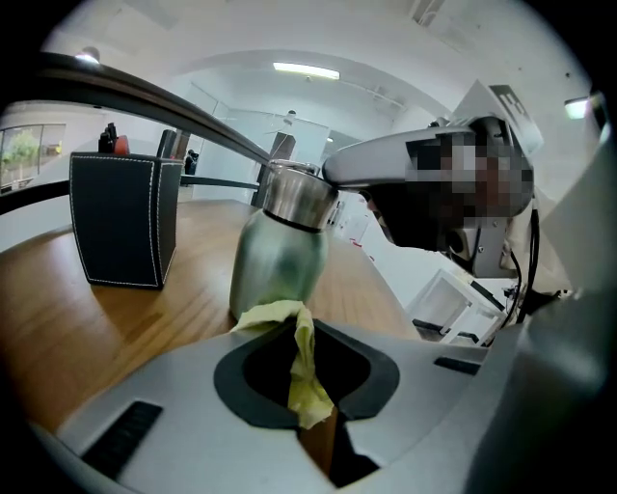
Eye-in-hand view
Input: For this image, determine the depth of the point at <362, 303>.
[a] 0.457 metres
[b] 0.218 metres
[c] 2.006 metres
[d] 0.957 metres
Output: b
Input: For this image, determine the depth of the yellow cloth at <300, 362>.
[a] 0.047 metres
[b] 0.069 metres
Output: b
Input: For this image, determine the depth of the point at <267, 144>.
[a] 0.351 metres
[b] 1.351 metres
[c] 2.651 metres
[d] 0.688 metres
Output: c
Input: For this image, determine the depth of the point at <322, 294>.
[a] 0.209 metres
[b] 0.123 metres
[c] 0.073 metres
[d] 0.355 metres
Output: a
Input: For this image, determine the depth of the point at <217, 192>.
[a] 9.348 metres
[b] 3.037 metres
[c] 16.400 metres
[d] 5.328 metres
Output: b
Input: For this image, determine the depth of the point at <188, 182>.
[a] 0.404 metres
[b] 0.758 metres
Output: a
